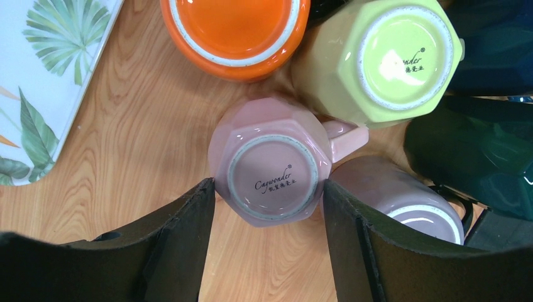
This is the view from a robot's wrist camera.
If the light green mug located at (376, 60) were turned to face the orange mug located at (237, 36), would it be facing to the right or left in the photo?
left
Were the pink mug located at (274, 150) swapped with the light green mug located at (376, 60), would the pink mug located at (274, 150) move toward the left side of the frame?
no
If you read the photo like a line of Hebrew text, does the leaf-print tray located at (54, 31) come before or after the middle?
after
